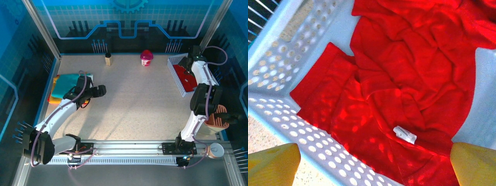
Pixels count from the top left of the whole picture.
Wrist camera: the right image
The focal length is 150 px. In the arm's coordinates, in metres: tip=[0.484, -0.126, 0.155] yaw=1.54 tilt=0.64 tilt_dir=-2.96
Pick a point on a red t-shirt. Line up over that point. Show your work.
Red t-shirt: pixel (403, 77)
Spot straight below the gripper: (387, 134)
Gap right in the picture ≈ 0.024 m
Gap up in the picture ≈ 0.075 m
Picture right, in the arm's axes = (cos(yaw), sin(yaw)) = (cos(1.54), sin(1.54)) = (0.031, 1.000)
Picture up, in the arm's axes = (-sin(yaw), cos(yaw)) = (-1.000, 0.031)
Move = gap right * picture right + gap up * picture up = 0.024 * (0.031, 1.000) + 0.075 * (-1.000, 0.031) = (-0.074, 0.026) m
Target = tip + move = (0.484, -0.126) + (-0.074, 0.026) = (0.410, -0.100) m
Length of the move = sqrt((-0.074)^2 + 0.026^2) = 0.078 m
Lined up before moving (within 0.02 m)? 0.078 >= 0.02, so no
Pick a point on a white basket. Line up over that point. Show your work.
White basket: pixel (306, 131)
Spot straight below the gripper: (387, 134)
Gap right in the picture ≈ -0.102 m
Gap up in the picture ≈ 0.004 m
Picture right, in the arm's axes = (cos(yaw), sin(yaw)) = (cos(1.54), sin(1.54)) = (0.031, 1.000)
Picture up, in the arm's axes = (-sin(yaw), cos(yaw)) = (-1.000, 0.031)
Move = gap right * picture right + gap up * picture up = -0.102 * (0.031, 1.000) + 0.004 * (-1.000, 0.031) = (-0.007, -0.102) m
Target = tip + move = (0.484, -0.126) + (-0.007, -0.102) = (0.477, -0.228) m
Length of the move = sqrt((-0.007)^2 + (-0.102)^2) = 0.102 m
Lined up before moving (within 0.02 m)? 0.102 >= 0.02, so no
